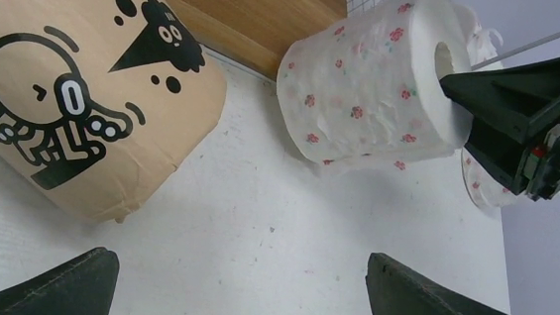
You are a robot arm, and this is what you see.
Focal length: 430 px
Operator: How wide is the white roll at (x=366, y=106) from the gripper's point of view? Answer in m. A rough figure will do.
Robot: I'd say 0.15 m.
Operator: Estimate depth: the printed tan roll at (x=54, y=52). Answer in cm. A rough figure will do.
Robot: Approximately 16 cm.
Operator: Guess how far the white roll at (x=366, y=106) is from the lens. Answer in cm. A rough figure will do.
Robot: The depth is 30 cm.
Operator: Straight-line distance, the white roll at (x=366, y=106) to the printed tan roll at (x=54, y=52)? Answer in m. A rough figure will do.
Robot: About 0.21 m, straight-line.
